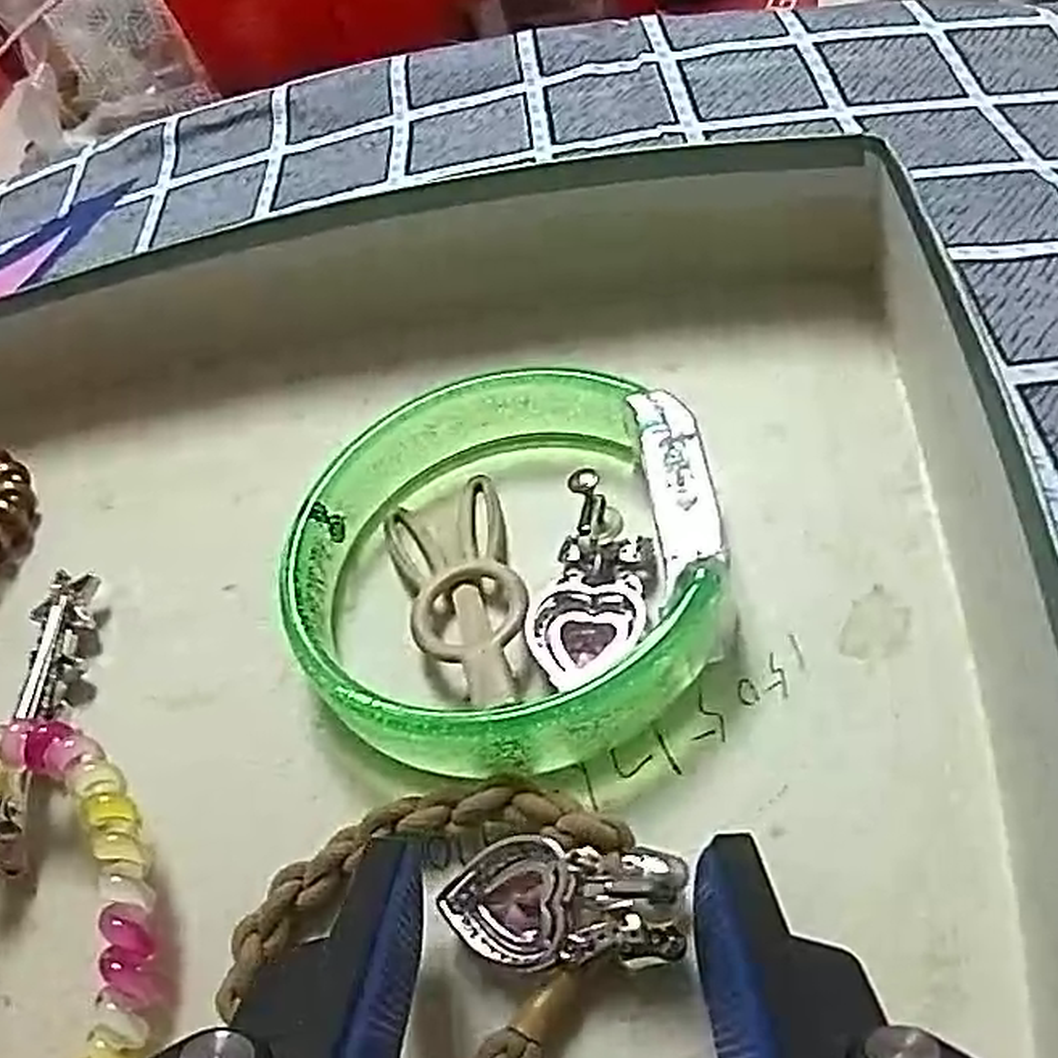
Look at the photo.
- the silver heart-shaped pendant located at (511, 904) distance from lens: 5 inches.
